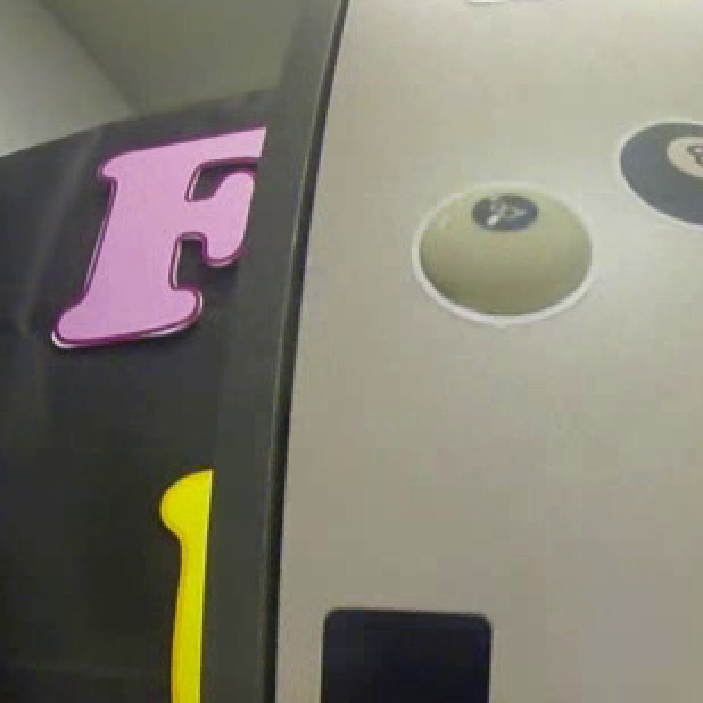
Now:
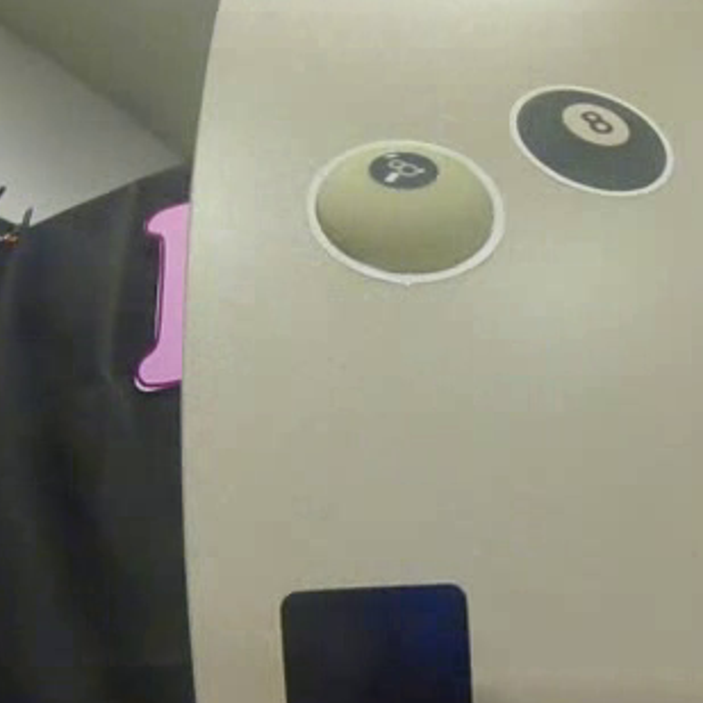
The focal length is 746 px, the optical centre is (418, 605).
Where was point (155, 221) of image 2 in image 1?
[109, 167]
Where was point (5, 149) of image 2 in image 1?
out of view
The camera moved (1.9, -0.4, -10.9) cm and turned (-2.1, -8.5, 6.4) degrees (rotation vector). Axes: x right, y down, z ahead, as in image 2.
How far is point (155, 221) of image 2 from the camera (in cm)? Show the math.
In image 1: (109, 167)
Lens distortion: too large to triangulate
Depth ≈ 87.1 cm
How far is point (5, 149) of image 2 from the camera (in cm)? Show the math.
In image 1: out of view, so can't triangulate
Depth ≈ 141.3 cm
